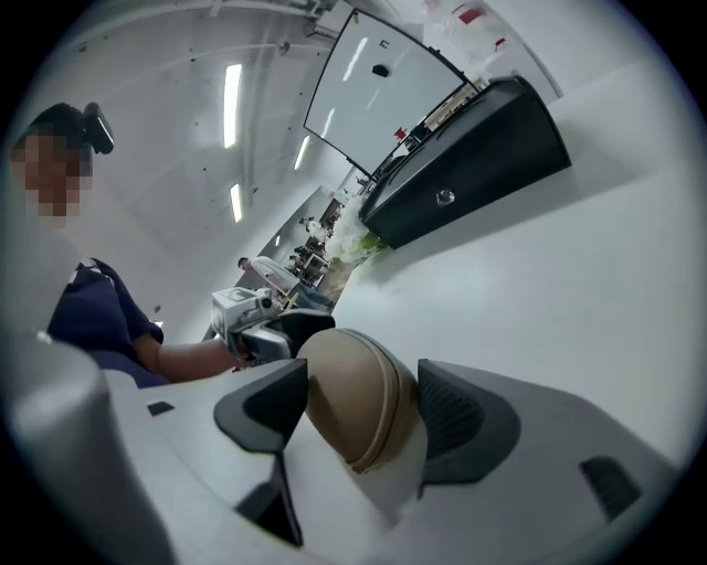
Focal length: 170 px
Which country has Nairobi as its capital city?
Kenya
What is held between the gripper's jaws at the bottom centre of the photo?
a rounded tan object with a seam
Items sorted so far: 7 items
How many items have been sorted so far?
7 items
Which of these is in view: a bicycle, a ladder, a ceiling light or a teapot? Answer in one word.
Light
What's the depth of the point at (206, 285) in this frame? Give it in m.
3.88 m
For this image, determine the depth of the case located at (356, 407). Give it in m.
0.07 m
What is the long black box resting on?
The long black box is resting on a white tabletop.
